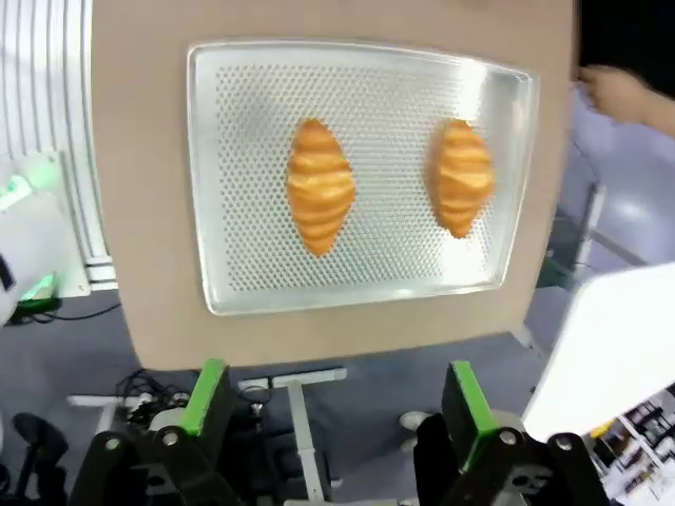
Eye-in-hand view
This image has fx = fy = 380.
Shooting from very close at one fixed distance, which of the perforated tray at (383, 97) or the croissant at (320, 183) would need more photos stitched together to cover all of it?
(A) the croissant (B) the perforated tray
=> (B) the perforated tray
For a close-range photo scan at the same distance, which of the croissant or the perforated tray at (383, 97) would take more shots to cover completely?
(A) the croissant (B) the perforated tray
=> (B) the perforated tray
